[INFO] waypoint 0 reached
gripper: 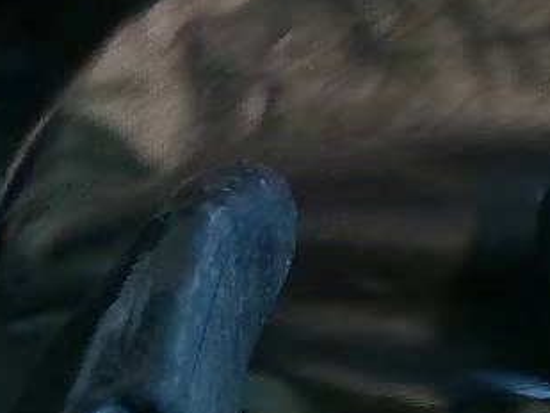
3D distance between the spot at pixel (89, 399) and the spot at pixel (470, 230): 72 millimetres
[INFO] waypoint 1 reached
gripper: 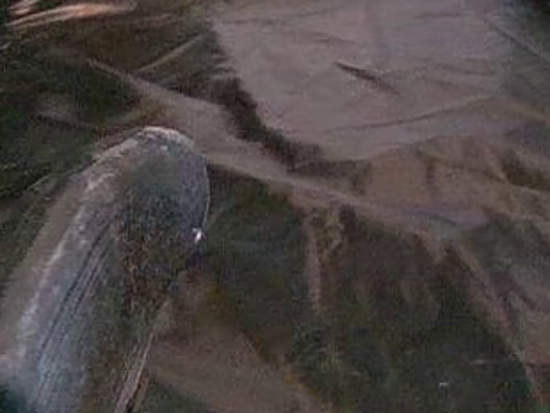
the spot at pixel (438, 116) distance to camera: 370 millimetres
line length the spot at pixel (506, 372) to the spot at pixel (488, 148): 147 millimetres
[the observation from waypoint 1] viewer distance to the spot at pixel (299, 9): 520 millimetres
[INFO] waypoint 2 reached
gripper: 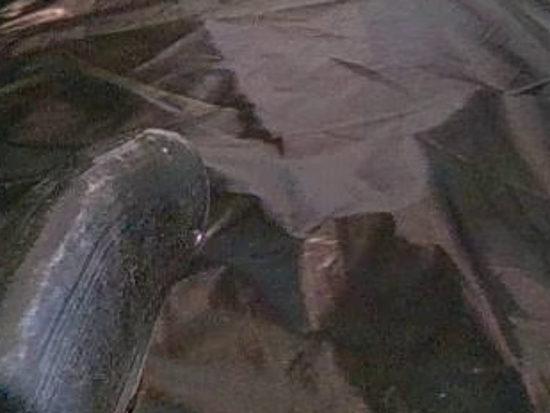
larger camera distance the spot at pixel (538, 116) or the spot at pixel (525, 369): the spot at pixel (538, 116)
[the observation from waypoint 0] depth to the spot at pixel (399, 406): 108 millimetres
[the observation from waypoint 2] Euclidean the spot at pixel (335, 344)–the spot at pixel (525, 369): 58 millimetres
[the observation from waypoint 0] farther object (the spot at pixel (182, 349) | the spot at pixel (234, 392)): the spot at pixel (234, 392)
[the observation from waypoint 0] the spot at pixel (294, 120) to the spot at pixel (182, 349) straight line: 69 millimetres
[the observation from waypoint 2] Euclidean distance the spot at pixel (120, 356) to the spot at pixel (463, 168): 259 millimetres
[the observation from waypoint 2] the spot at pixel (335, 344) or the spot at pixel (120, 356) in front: the spot at pixel (120, 356)
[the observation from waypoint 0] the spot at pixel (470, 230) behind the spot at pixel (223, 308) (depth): 39 millimetres
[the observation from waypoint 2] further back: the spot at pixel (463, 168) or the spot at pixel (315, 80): the spot at pixel (315, 80)
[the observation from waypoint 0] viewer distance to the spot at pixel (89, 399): 61 millimetres
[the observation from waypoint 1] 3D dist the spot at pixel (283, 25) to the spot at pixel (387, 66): 98 millimetres
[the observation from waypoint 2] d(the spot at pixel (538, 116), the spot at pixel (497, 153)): 50 millimetres
